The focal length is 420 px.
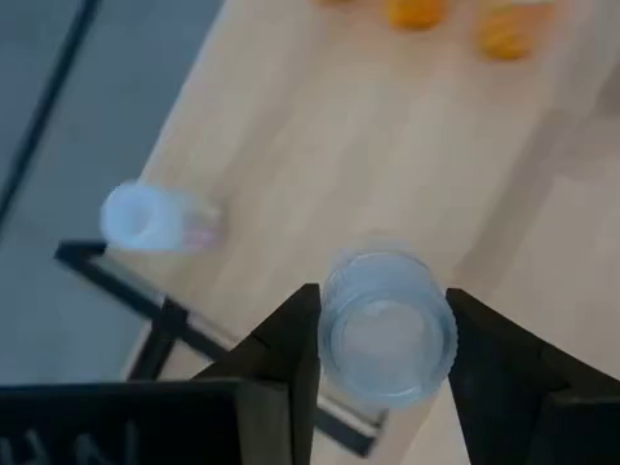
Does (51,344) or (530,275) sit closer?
(530,275)

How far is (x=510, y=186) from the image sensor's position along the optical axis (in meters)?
0.337

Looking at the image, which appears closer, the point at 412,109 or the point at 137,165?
the point at 412,109

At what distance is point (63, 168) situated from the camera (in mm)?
1468

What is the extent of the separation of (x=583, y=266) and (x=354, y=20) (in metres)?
0.260

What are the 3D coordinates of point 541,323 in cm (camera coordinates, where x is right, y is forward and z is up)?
(19.1, 32.5, -7.5)

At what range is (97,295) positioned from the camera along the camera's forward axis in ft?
4.627

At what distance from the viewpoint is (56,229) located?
1.467 meters

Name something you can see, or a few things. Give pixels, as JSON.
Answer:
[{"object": "clear bottle", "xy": [386, 328]}]

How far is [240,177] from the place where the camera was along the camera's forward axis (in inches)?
9.83

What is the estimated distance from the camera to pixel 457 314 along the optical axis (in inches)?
3.45

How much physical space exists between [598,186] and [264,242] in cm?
27.3

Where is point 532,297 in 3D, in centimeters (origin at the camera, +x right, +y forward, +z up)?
(18.4, 32.8, -5.4)

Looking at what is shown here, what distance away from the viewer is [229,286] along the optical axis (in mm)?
250

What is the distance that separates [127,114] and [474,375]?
151.7 centimetres

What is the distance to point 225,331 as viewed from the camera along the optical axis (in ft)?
0.815

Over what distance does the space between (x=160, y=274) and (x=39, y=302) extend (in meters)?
1.471

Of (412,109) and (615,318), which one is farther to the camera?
(615,318)
